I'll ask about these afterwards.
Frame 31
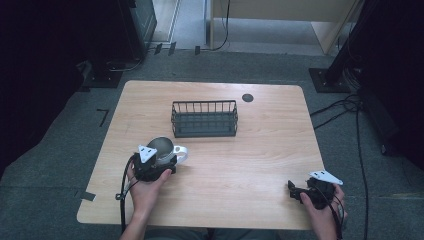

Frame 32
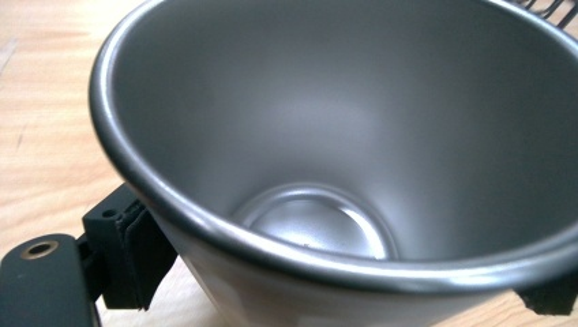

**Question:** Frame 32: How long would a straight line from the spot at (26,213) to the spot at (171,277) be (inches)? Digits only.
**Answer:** 3.3

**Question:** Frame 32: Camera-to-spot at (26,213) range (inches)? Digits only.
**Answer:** 5.9

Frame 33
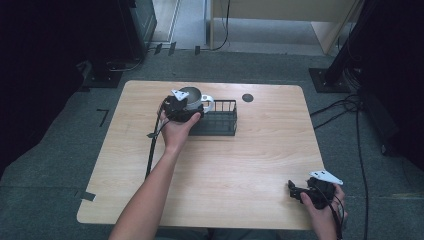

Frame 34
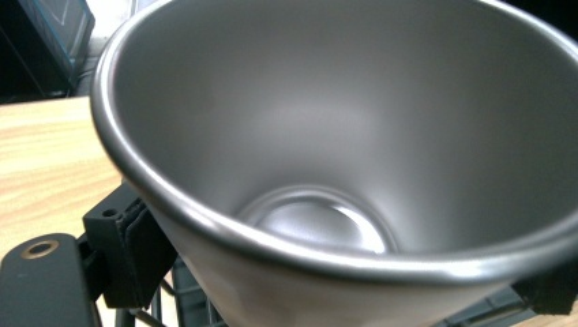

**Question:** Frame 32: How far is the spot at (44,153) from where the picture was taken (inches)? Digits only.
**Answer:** 6.7

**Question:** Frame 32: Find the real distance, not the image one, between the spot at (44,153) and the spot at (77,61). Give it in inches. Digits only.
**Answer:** 3.4

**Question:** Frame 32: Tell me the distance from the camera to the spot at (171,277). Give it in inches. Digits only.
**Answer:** 5.5

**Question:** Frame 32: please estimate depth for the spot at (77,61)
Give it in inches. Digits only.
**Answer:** 8.6

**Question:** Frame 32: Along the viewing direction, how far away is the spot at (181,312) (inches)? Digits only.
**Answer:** 5.2

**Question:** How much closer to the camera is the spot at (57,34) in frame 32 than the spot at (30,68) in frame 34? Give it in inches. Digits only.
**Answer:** 29.6

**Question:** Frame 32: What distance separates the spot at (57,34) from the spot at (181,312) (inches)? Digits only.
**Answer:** 9.5

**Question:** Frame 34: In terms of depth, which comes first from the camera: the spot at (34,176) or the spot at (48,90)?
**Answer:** spot at (34,176)

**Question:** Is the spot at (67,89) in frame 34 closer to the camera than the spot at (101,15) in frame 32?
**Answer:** No.

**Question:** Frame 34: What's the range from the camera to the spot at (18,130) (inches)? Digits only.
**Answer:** 10.5

